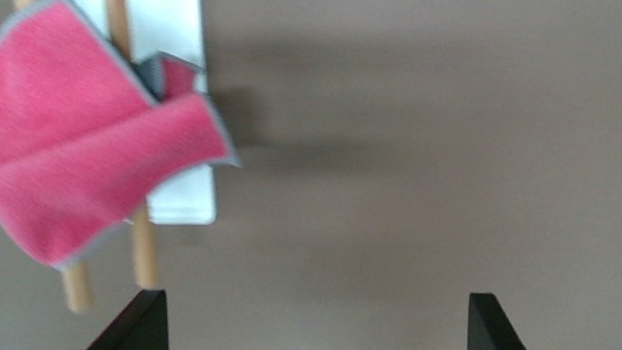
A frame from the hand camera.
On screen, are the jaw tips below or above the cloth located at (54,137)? below
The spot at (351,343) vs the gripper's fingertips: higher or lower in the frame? lower
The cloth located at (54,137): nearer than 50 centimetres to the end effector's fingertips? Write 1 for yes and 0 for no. 1
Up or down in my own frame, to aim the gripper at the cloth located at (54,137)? up
